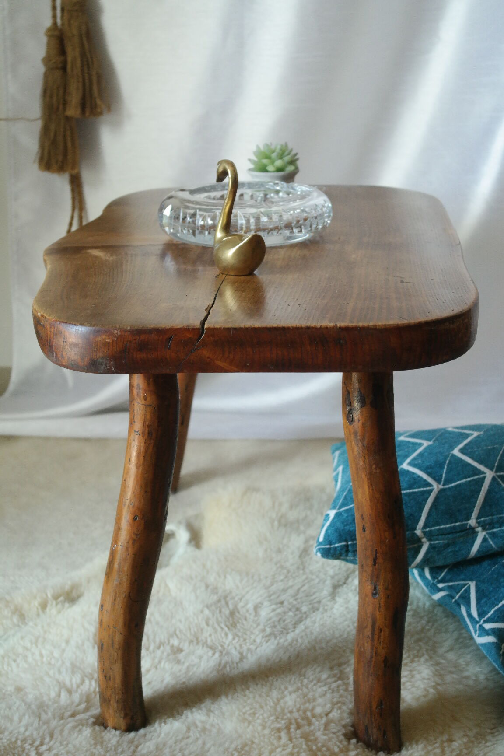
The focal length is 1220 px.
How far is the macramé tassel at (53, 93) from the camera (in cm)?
175.8
